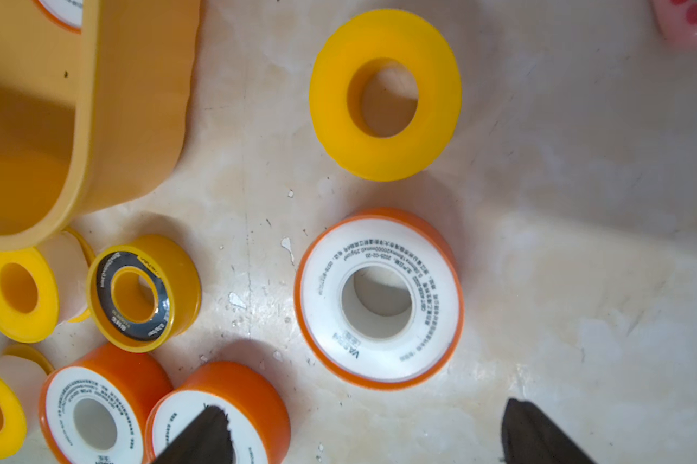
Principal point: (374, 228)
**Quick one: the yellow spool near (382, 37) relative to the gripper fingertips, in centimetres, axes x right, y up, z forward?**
(0.4, 11.2, 3.9)

